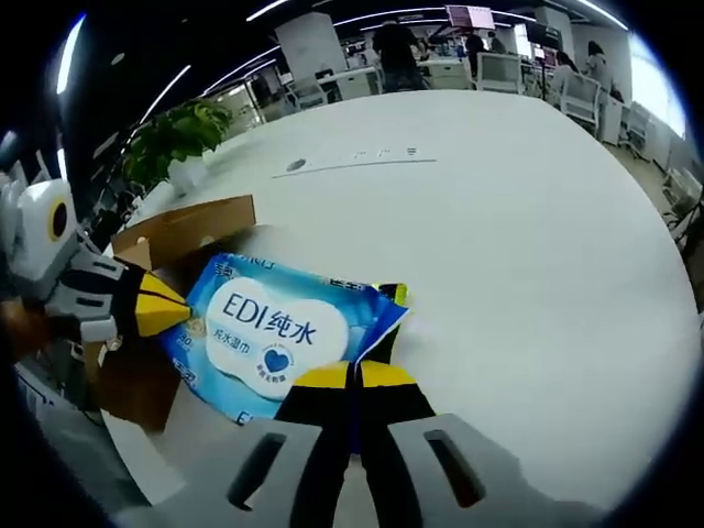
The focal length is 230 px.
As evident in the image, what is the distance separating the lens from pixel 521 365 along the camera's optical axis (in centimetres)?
11.2

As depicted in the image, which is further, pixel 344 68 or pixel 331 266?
pixel 344 68

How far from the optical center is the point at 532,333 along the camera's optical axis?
12.2 centimetres

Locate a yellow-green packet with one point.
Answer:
(394, 293)

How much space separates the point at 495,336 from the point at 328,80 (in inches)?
131.68

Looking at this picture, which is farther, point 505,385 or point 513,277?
point 513,277

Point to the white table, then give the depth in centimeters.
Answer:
(528, 242), 16.9 centimeters

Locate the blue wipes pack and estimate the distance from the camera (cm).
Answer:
(277, 333), 13.7 cm

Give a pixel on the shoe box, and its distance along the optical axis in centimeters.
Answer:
(165,244), 16.1 centimeters

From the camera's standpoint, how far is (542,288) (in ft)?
0.454

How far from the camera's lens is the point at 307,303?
14.8 cm

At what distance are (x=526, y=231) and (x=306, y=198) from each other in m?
0.274

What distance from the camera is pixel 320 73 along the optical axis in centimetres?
385.9

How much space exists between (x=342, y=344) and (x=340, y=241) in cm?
12.6

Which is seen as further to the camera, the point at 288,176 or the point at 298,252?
the point at 288,176

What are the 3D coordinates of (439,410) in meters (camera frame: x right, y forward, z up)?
(0.054, 0.114, -0.093)

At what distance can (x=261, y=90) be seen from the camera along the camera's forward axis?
4.397 m

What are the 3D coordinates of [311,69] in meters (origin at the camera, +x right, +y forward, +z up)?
(-0.924, 3.877, 4.299)

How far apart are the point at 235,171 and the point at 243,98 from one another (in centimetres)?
614.3

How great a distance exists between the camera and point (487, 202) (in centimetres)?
21.5

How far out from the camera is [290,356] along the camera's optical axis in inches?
4.99
